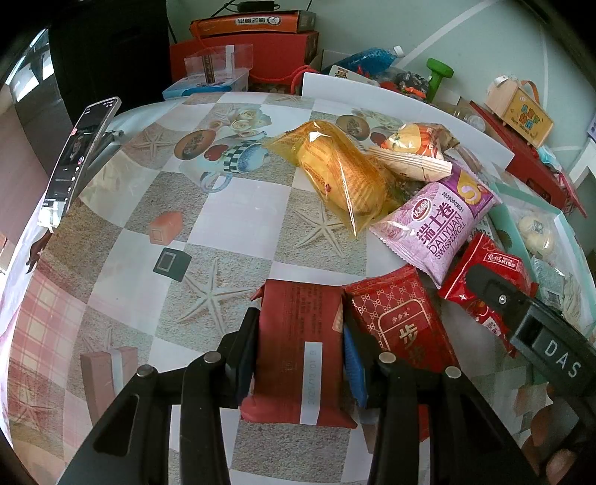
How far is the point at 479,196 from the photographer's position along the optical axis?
0.125 m

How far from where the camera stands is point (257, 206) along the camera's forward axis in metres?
0.164

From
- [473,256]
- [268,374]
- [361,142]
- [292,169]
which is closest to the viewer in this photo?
[268,374]

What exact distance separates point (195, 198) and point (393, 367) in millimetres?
170

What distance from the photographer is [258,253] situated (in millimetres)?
146

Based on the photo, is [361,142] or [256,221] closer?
[256,221]

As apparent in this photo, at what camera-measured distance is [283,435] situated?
95 mm

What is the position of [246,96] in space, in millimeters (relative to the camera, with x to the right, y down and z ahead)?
(-67, -212, 244)

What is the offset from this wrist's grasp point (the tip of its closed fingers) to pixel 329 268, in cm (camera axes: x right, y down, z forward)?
(2.1, -2.7, 1.5)

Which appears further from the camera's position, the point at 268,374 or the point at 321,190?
the point at 321,190

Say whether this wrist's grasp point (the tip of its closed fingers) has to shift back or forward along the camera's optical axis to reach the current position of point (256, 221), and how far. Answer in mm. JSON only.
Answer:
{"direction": "forward", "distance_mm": 27}

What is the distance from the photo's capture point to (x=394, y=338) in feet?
0.381

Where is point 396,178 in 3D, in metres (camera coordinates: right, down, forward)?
(0.078, -0.062, 0.162)

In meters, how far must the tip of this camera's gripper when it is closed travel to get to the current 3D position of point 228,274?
0.049

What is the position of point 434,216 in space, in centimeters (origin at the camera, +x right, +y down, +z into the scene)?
(9.1, -2.6, 13.1)

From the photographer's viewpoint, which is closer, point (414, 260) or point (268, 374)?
point (268, 374)

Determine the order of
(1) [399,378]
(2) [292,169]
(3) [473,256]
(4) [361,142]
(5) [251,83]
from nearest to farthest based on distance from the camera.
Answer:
(1) [399,378], (3) [473,256], (2) [292,169], (4) [361,142], (5) [251,83]

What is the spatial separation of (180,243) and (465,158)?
0.356 meters

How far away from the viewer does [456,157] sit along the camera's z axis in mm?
234

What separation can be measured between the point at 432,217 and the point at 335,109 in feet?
0.644

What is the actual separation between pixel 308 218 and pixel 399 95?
270 mm

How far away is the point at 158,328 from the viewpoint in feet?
0.381

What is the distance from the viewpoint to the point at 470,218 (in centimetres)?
12.5

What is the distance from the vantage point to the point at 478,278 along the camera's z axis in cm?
10.7

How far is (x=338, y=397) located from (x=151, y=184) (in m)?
0.210

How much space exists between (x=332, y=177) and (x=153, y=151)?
183mm

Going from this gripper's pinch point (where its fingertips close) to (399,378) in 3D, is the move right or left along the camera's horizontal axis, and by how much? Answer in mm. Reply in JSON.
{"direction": "right", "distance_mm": 35}
